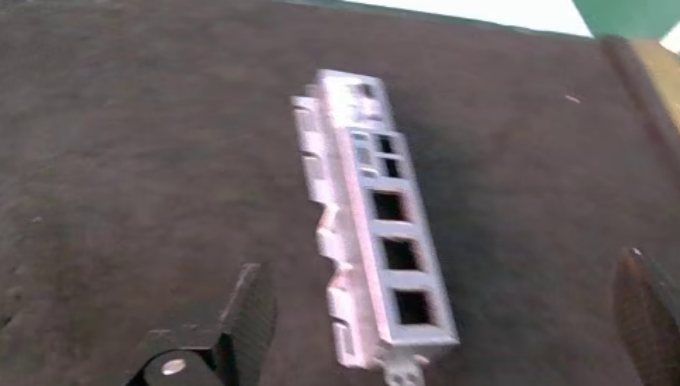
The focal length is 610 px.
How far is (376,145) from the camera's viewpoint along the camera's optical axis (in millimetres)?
249

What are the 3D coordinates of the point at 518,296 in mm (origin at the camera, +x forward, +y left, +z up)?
(257, -78, -45)

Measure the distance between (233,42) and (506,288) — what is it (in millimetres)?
154

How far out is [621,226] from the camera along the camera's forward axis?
303 mm

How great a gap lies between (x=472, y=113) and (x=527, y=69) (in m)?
0.058

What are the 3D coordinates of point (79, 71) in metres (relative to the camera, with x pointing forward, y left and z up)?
(0.231, 0.091, 0.042)

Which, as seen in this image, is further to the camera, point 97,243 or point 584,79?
point 584,79

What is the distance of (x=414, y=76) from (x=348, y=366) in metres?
0.148

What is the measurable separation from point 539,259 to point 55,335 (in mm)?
195

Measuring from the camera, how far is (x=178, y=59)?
249 mm

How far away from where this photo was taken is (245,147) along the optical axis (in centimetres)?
24.1

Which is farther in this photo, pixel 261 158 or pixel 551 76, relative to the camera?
pixel 551 76

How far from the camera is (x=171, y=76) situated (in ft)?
0.802

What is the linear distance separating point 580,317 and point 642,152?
12.7 centimetres

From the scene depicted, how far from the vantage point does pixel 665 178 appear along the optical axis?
335 millimetres

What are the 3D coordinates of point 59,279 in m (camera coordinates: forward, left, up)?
(0.193, 0.084, -0.027)

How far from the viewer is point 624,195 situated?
1.036ft

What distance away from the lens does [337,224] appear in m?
0.236

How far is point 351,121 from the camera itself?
0.252 meters

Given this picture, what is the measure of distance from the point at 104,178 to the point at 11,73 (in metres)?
0.047
